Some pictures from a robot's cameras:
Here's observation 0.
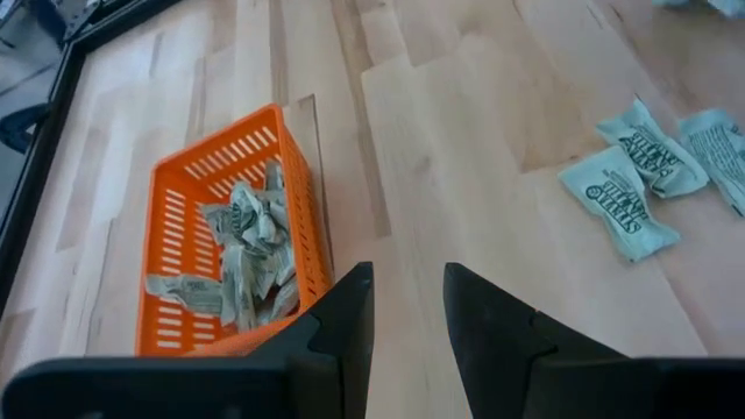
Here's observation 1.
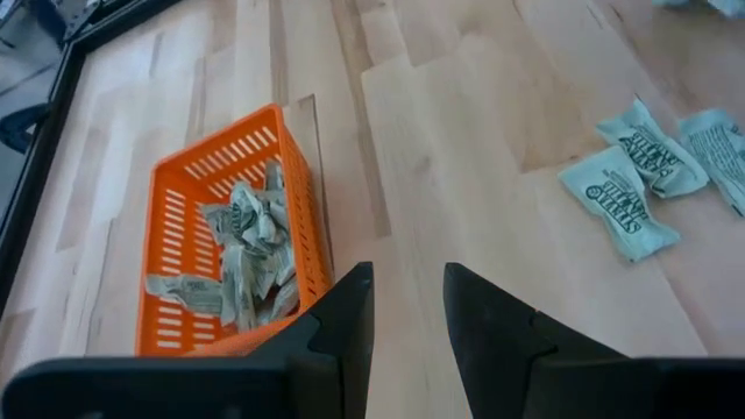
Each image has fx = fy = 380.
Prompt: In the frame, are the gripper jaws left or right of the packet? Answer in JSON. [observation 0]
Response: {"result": "left"}

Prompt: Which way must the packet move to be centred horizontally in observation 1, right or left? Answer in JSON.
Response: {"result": "left"}

